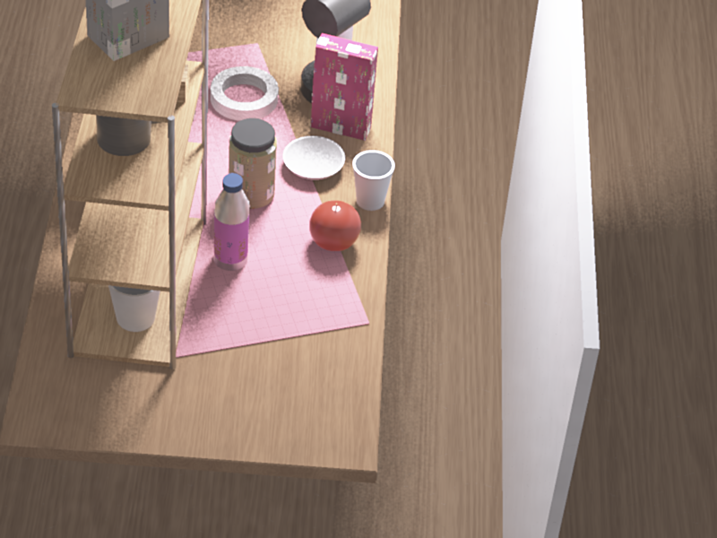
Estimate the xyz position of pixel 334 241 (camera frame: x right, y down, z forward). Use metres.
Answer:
(-0.036, -0.042, 3.059)

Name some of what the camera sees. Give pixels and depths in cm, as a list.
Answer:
- box [343, 86]: 322.4 cm
- cup [372, 178]: 311.5 cm

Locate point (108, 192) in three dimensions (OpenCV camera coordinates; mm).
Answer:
(-338, -104, 2694)

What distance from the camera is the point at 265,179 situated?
3.116m

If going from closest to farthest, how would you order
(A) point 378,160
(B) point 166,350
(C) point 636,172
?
(B) point 166,350 → (A) point 378,160 → (C) point 636,172

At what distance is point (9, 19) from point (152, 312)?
66.62 inches

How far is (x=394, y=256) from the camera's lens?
3.982 metres

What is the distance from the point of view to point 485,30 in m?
4.507

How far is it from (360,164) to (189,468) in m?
0.615

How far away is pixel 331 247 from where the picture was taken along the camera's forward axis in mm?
3069

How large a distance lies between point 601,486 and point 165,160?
4.056ft

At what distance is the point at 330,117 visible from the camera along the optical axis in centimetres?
327.9

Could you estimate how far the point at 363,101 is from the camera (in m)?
3.234

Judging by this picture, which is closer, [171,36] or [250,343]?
[171,36]

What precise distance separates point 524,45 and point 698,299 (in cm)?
83.0

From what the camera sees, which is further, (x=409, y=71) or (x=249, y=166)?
(x=409, y=71)

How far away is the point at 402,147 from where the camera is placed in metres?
4.213

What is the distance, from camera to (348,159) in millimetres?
3259
